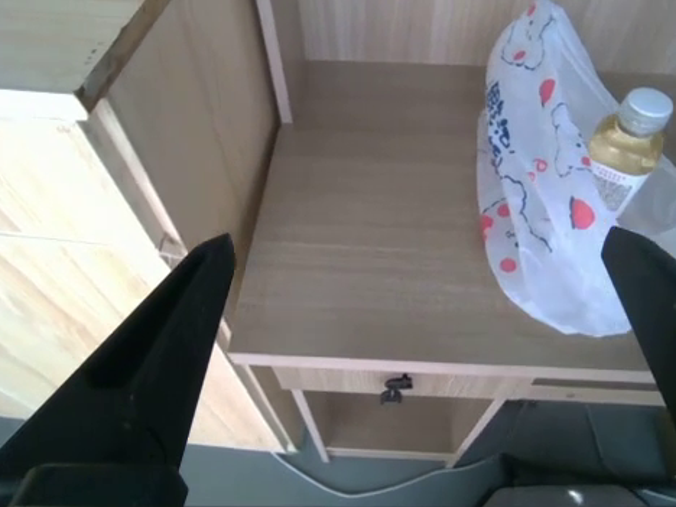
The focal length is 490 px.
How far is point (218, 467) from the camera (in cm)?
107.4
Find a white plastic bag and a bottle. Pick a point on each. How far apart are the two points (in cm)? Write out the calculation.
White plastic bag: pixel (548, 220), depth ≈ 45.6 cm
Bottle: pixel (627, 140), depth ≈ 42.6 cm
Difference across the image ≈ 9.0 cm
Depth difference = 45.6 - 42.6 = 3.0 cm
Distance = sqrt(difference across the image^2 + depth difference^2) = sqrt(9.0^2 + 3.0^2) = 9.5 cm
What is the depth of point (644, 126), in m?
0.408
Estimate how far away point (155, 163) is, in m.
0.363
